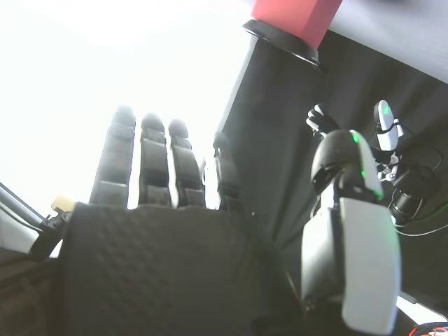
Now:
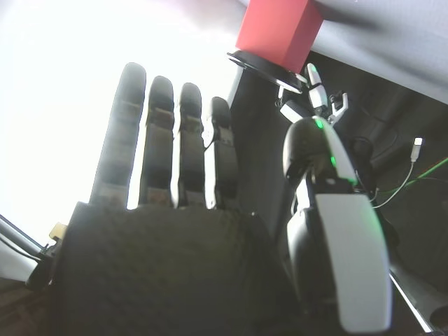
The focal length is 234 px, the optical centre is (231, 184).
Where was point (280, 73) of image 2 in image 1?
[297, 45]
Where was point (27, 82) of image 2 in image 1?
[30, 46]
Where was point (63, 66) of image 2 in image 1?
[67, 31]
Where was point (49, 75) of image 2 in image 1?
[53, 40]
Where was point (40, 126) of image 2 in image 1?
[43, 94]
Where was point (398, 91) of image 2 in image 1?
[416, 78]
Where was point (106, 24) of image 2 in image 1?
out of view
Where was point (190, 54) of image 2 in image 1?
[201, 25]
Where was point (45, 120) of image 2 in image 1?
[48, 88]
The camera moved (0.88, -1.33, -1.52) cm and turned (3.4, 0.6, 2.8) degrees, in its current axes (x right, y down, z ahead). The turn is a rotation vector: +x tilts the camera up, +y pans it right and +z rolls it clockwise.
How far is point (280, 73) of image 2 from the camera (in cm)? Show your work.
Same point in image 1: (297, 45)
Lens distortion: small
Corrected for the turn = (297, 45) rotated by (-3.4, -0.6, -2.8) degrees = (286, 61)
Parallax in y = 61 - 73 = -12 px
Pixels from centre = 61 - 184 = -123 px
Depth = (focal length * move down - pixels from centre * move ahead) / parallax = (234 * (-1.33) - (-123) * (-1.52)) / (-12) = (-311.22 - 186.96) / (-12) = -498.18 / (-12) = 41.5 cm
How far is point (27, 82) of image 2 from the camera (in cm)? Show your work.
Same point in image 1: (30, 46)
Lens distortion: too large to triangulate
Depth by eye ≈ 42.9 cm
